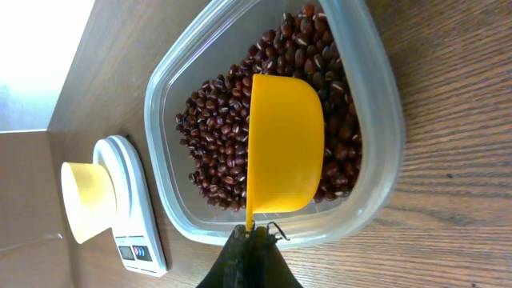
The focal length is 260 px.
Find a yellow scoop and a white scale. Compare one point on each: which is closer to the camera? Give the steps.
Yellow scoop: at (286, 118), depth ≈ 9.7 cm
White scale: at (134, 228), depth ≈ 37.9 cm
Compare the depths: 9.7 < 37.9
Answer: yellow scoop
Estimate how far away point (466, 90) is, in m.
0.12
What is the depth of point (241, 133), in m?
0.17
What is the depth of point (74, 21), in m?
0.51
